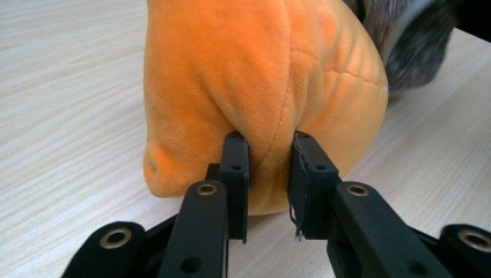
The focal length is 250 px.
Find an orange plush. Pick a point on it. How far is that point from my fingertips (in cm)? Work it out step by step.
Where the fingertips would meet: pixel (267, 155), depth ≈ 11.4 cm
Orange plush: pixel (264, 67), depth ≈ 8.5 cm
Forward = object depth − fingertip depth = 8.5 − 11.4 = -2.9 cm
Right of the fingertips ≈ -0.3 cm
Down from the fingertips ≈ -3.2 cm
Total distance = √(forward² + right² + down²) = √((-2.9)² + (-0.3)² + (-3.2)²) = 4.3 cm
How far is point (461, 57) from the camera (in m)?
0.29
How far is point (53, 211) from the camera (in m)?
0.15
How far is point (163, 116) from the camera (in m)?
0.10
